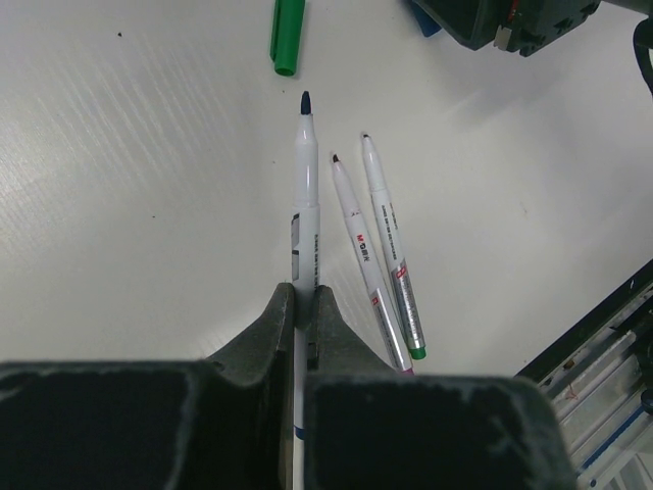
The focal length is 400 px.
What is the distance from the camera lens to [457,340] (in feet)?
0.811

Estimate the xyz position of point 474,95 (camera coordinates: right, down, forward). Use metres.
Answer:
(0.092, -0.094, 0.245)

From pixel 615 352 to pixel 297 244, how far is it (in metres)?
0.292

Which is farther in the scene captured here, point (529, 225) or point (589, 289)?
point (589, 289)

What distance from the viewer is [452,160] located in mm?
241

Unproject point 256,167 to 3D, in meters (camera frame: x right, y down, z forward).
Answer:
(-0.034, -0.040, 0.200)

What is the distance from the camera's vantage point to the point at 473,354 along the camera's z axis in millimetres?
252

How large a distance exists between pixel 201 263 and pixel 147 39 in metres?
0.106

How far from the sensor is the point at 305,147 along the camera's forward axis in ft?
0.415

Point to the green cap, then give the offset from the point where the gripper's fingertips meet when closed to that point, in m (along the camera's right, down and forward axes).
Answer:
(288, 36), offset (-0.020, -0.123, 0.046)

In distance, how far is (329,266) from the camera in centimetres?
21.5

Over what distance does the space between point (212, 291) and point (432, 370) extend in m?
0.139

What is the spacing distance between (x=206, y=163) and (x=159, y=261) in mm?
51

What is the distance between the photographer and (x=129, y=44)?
178mm

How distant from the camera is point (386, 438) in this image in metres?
0.031

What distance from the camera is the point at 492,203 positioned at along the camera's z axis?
25.2cm

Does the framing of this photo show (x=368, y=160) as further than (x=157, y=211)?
Yes

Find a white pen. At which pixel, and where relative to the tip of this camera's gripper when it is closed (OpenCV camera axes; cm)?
[305, 174], offset (-0.8, -4.2, -2.1)

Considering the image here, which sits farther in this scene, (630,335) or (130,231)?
(630,335)
